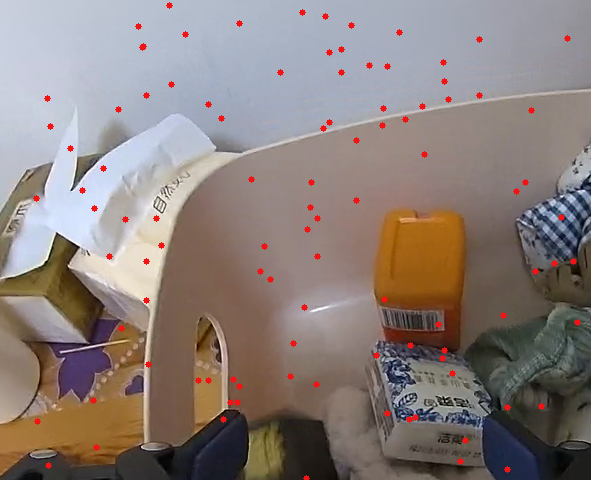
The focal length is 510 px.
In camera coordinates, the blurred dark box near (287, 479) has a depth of 18.2 cm.
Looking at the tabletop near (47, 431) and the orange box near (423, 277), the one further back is the tabletop.
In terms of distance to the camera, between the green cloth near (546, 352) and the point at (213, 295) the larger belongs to the point at (213, 295).
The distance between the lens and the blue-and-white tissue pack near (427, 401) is 18.6 cm.
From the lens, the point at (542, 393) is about 19.3 cm away.
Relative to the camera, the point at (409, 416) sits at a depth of 17.8 cm.
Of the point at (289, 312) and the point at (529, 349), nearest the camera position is the point at (529, 349).
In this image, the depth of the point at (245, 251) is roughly 26.8 cm.
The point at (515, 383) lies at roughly 18.9 cm from the camera.
